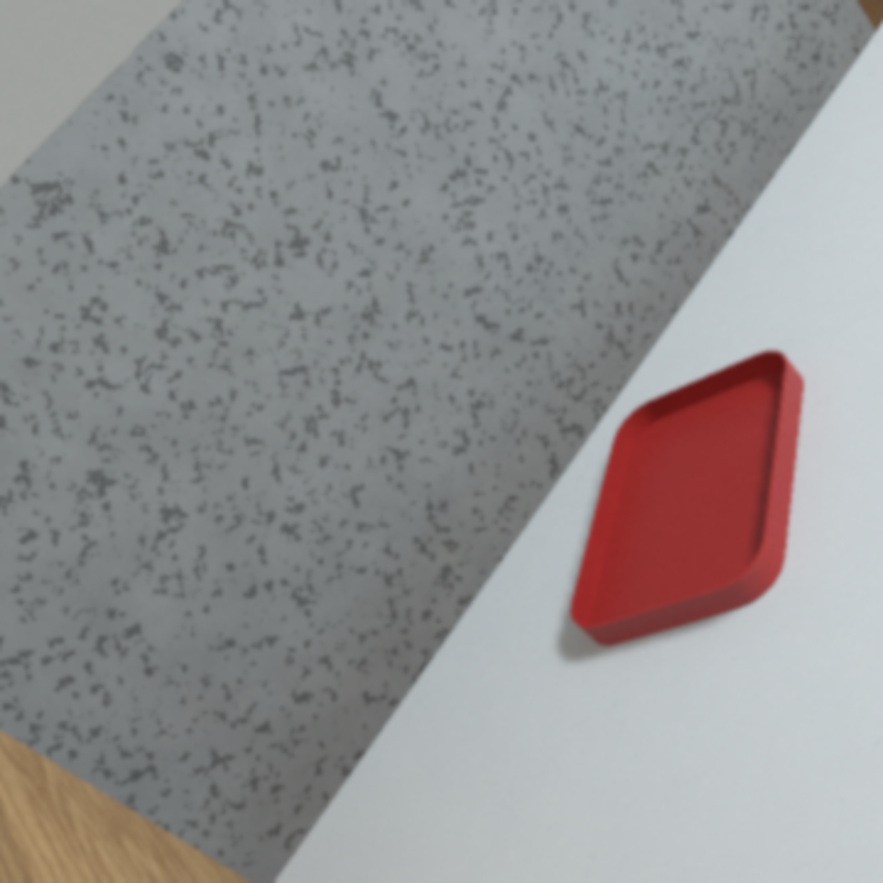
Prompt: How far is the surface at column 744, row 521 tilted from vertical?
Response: 90°

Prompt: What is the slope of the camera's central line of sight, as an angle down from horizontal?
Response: 23°

